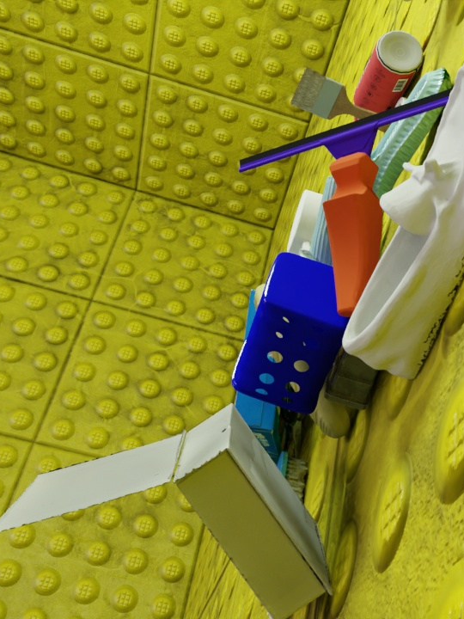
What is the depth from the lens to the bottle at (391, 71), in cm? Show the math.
Edge pixels: (409, 33), (372, 111)
Physical size across the view ≈ 11.5 cm
Size in the image = √((409 - 372)² + (111 - 33)²) = 86 px
Focal length ≈ 790 px
Depth = focal length · physical size / size in the image = 790 · 11.5 / 86 = 105.6 cm
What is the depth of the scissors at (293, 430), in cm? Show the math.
Edge pixels: (293, 411), (288, 458)
Physical size across the view ≈ 6.3 cm
Size in the image = √((293 - 288)² + (458 - 411)²) = 47 px
Depth = focal length · physical size / size in the image = 790 · 6.3 / 47 = 105.9 cm
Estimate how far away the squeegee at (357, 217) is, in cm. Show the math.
Edge pixels: (239, 165), (449, 95)
Physical size across the view ≈ 19.6 cm
Size in the image = √((449 - 239)² + (165 - 95)²) = 221 px
Depth = focal length · physical size / size in the image = 790 · 19.6 / 221 = 70.1 cm
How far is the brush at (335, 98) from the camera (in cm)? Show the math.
Edge pixels: (300, 79), (373, 114)
Physical size across the view ≈ 9.1 cm
Size in the image = √((373 - 300)² + (114 - 79)²) = 81 px
Depth = focal length · physical size / size in the image = 790 · 9.1 / 81 = 88.8 cm
